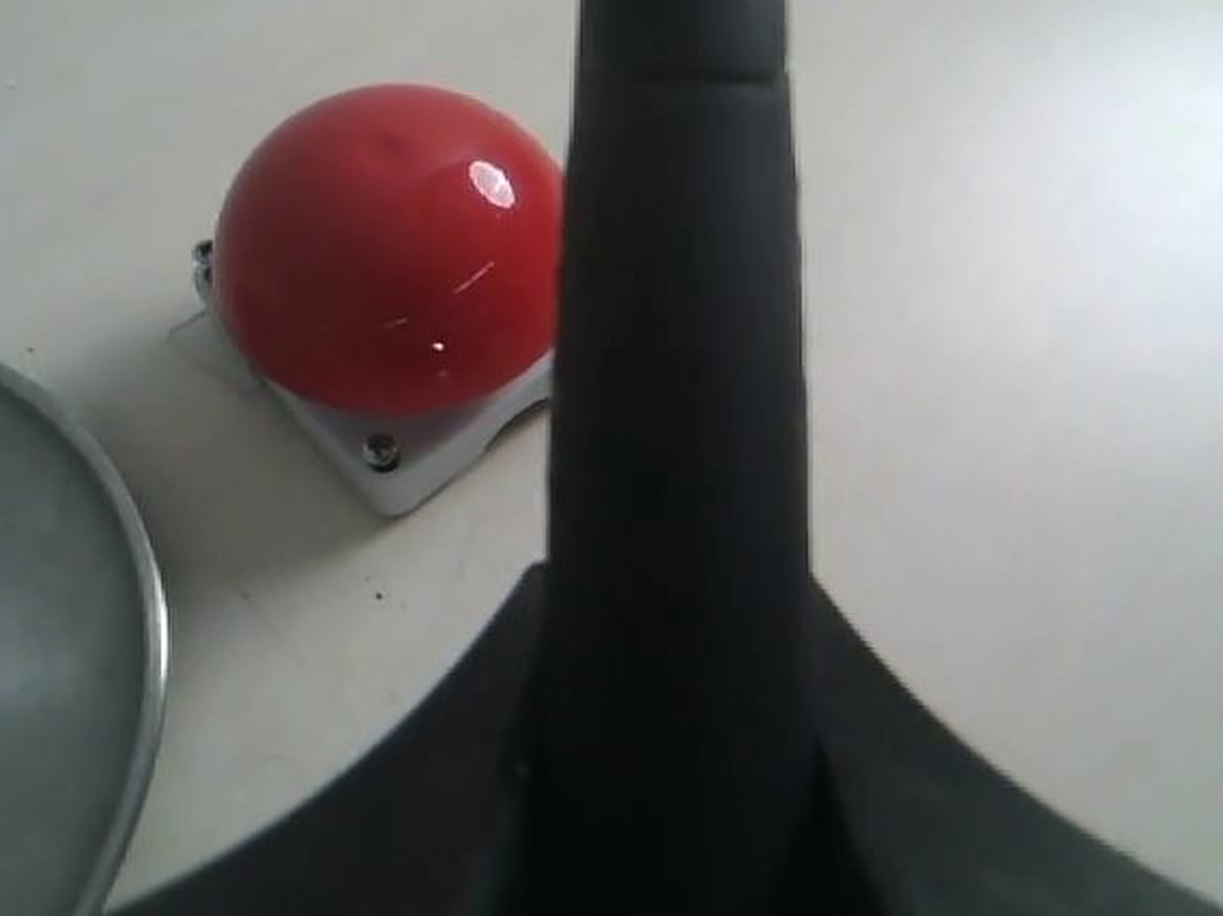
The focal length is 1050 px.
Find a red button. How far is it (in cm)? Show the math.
Pixel: (390, 237)
Endpoints: (378, 414), (395, 87)
Span in pixels = sqrt((395 - 378)**2 + (414 - 87)**2) = 327 px
Real span ~ 7.7 cm
Distance from the camera = focal length * real span / span in pixels = 1050 * 7.7 / 327 = 24.7 cm
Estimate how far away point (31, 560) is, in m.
0.251
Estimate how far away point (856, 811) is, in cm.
7.0
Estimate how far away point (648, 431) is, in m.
0.074
